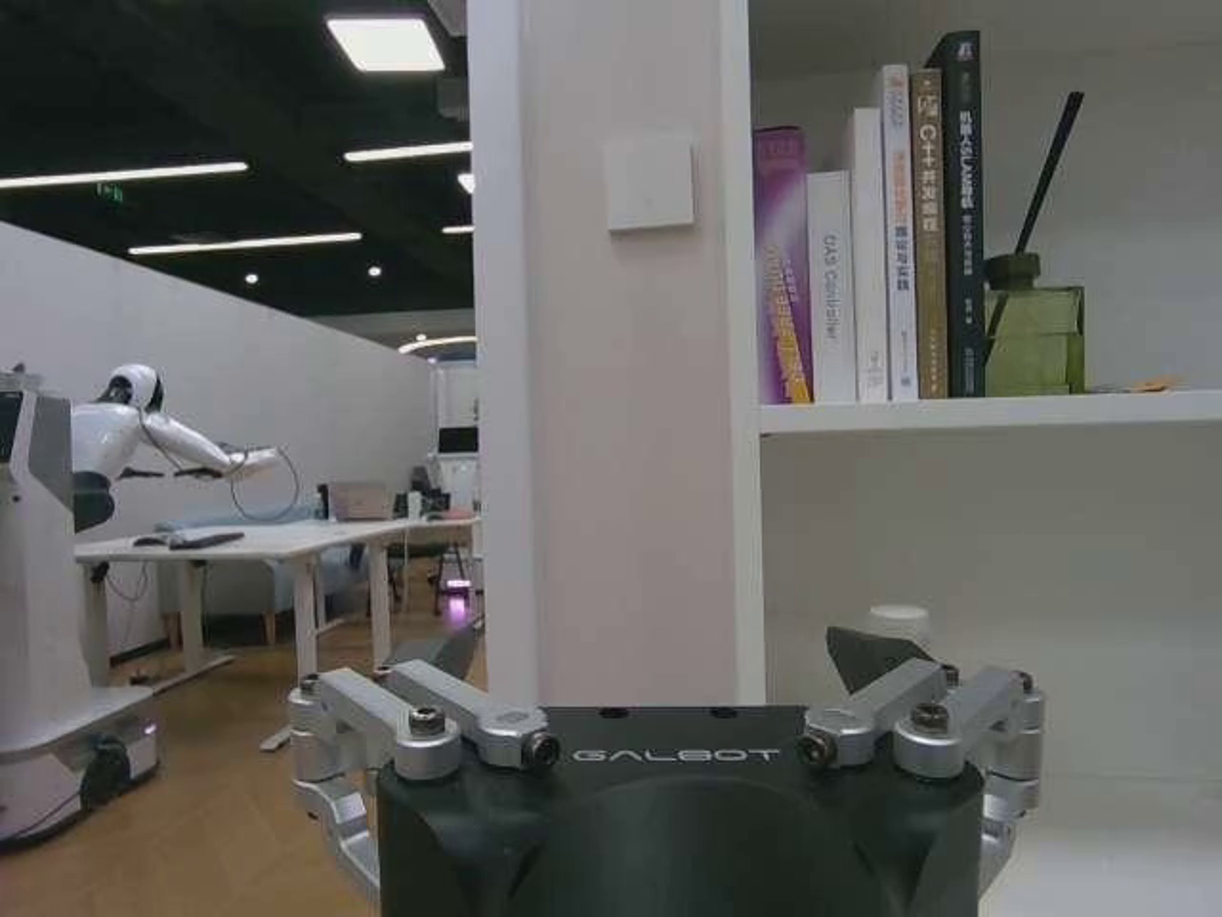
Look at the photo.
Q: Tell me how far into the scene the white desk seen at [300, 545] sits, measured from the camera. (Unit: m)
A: 2.997
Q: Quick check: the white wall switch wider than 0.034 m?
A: yes
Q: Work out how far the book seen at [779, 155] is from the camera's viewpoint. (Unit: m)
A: 0.539
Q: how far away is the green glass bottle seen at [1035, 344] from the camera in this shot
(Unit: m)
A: 0.572
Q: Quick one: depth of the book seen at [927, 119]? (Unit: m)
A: 0.520
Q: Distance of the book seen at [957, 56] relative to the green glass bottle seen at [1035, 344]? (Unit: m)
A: 0.216
